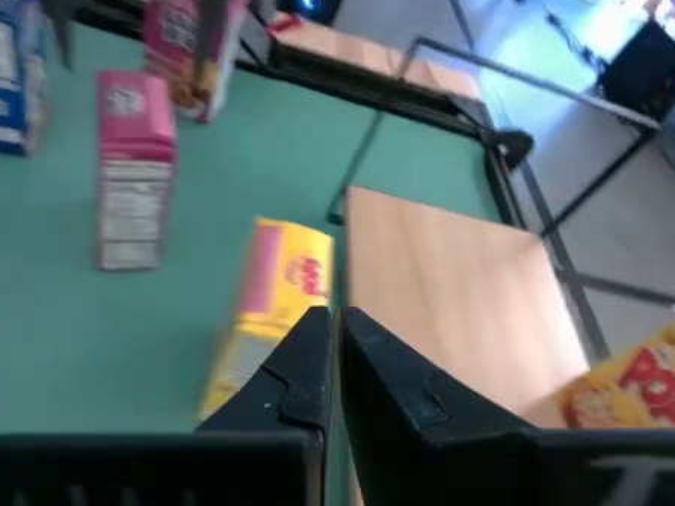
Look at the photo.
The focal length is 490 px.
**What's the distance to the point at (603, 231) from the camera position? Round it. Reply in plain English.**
The distance from the camera to the point at (603, 231) is 2.2 m.

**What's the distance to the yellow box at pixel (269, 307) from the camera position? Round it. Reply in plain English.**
The distance from the camera to the yellow box at pixel (269, 307) is 0.2 m.

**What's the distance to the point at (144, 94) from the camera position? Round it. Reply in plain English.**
The distance from the camera to the point at (144, 94) is 0.3 m.

